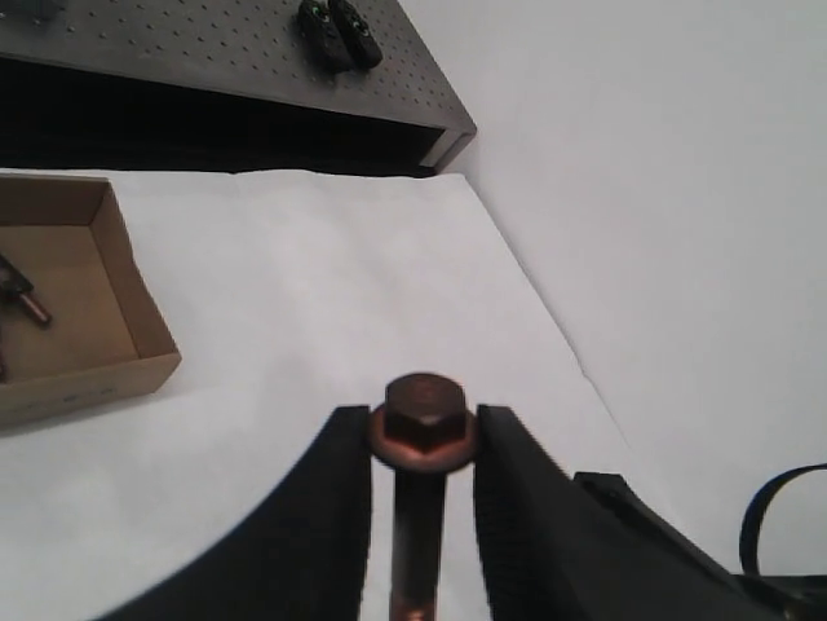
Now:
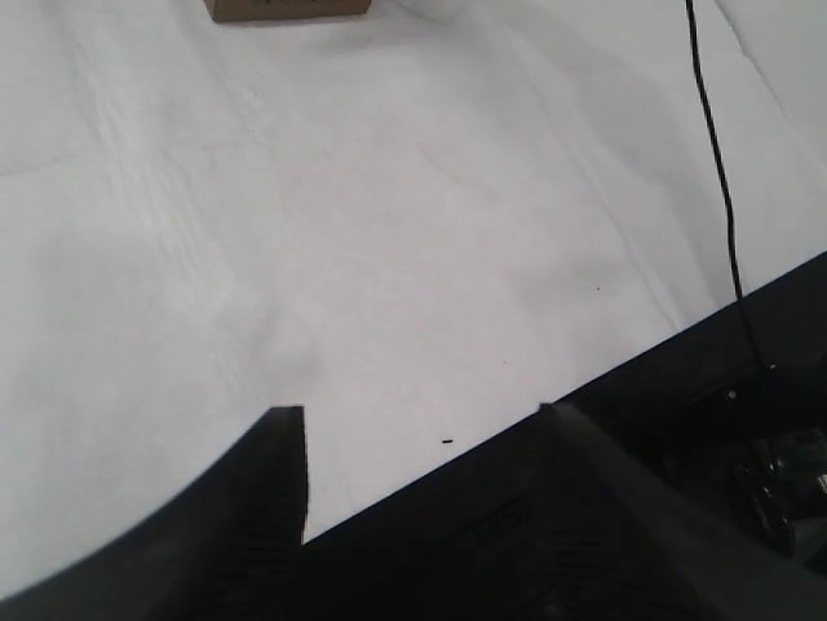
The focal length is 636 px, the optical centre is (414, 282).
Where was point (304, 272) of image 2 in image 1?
out of view
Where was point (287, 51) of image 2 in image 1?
[4, 473]
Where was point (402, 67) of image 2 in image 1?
[196, 464]
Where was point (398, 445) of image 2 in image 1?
out of view
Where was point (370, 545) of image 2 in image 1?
out of view
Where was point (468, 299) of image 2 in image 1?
out of view
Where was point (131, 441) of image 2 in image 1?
out of view
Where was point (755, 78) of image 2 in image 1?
[596, 394]
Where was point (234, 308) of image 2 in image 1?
out of view
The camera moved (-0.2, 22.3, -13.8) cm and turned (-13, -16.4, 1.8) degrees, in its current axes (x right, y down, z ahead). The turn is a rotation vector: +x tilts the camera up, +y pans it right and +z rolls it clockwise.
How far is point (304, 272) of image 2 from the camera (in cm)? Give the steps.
In image 1: out of view, so can't triangulate
Depth by eye: about 48.4 cm
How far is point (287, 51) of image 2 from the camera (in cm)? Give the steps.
In image 1: (4, 473)
Lens distortion: small
With the camera's turn undone = (4, 473) rotated by (13, 16.4, -1.8) degrees = (240, 317)
Shift in y = 317 - 51 = 266 px
Pixels from centre = 317 - 282 = 35 px
Depth = (focal length * move down - pixels from centre * move ahead) / shift = (636 * 22.3 - 35 * (-13.8)) / 266 = (14182.8 - (-483)) / 266 = 14665.8 / 266 = 55.1 cm
